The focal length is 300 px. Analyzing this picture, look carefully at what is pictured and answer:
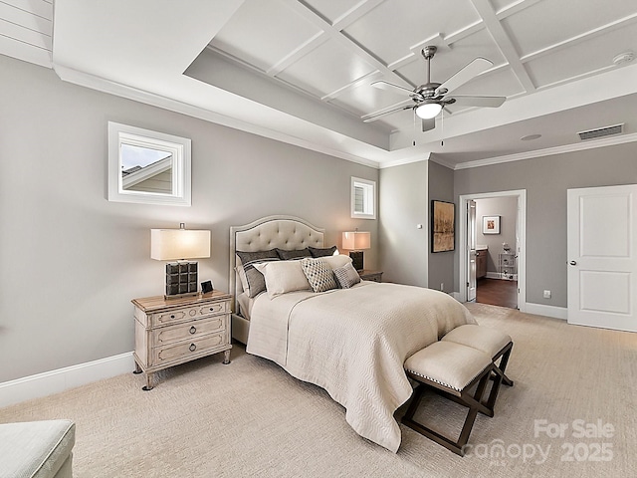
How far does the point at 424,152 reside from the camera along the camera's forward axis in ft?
16.9

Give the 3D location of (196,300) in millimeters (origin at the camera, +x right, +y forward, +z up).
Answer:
(-1163, 2908, -584)

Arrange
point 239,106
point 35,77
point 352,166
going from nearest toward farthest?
1. point 35,77
2. point 239,106
3. point 352,166

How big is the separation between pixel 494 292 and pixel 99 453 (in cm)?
754

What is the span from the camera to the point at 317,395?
100 inches

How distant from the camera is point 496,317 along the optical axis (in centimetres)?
495

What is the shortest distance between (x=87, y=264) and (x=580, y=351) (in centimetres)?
524

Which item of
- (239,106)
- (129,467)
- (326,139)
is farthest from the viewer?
(326,139)

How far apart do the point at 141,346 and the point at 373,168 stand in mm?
4694

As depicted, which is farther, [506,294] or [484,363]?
[506,294]

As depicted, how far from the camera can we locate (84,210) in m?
2.71

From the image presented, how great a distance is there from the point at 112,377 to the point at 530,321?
5515 mm

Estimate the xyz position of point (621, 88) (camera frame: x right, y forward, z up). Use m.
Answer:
(3.05, 3.07, 1.52)

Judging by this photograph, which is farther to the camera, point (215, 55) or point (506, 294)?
point (506, 294)

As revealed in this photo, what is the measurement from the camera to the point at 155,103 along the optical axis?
3.12 metres

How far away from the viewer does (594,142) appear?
4570 mm

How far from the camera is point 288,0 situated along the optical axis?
7.12 feet

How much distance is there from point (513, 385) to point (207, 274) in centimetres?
324

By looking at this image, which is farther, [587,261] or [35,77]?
[587,261]

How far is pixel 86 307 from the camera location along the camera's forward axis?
2.74 m

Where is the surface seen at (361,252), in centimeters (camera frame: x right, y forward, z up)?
(76, 534, -24)

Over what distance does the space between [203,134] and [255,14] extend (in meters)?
1.52

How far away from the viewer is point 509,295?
6719mm
